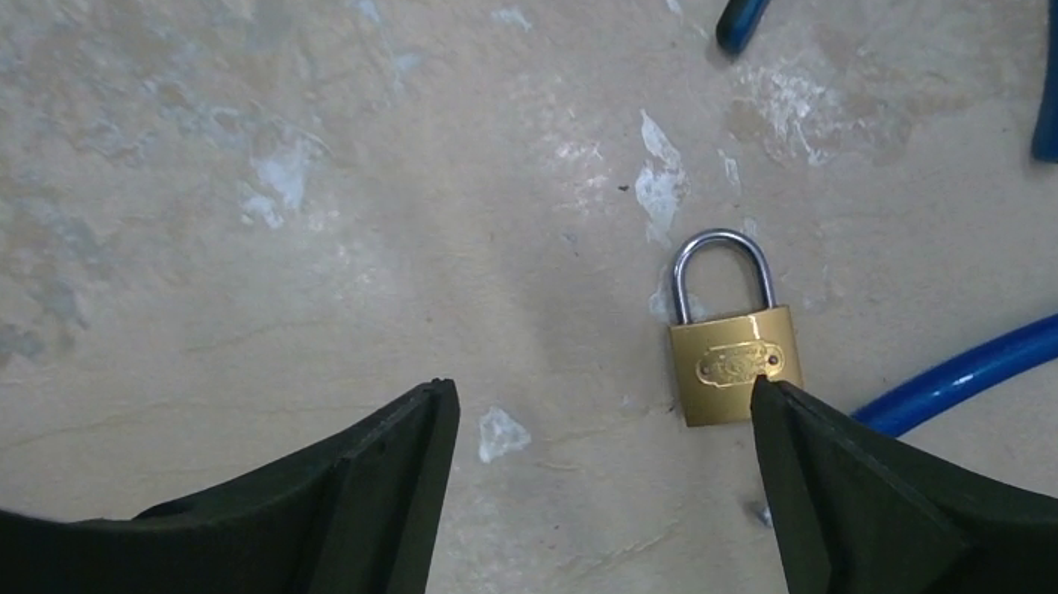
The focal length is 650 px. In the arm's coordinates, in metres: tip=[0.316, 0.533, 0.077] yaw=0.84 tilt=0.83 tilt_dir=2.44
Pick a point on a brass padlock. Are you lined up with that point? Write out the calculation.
Brass padlock: at (736, 349)
Spot straight below the gripper: (613, 340)
Offset right in the picture ≈ 0.037 m
Offset up in the picture ≈ -0.001 m
Picture right, in the arm's axes = (cos(yaw), sin(yaw)) = (cos(0.84), sin(0.84)) = (0.667, 0.745)
Picture up, in the arm's axes = (-sin(yaw), cos(yaw)) = (-0.745, 0.667)
Move = offset right × picture right + offset up × picture up = 0.037 × (0.667, 0.745) + (-0.001) × (-0.745, 0.667) = (0.025, 0.027) m
Goal = tip + move = (0.316, 0.533) + (0.025, 0.027) = (0.341, 0.560) m
Distance to move = √(0.025² + 0.027²) = 0.037 m
Lined up (within 0.02 m)? 0.037 ≥ 0.02, so no
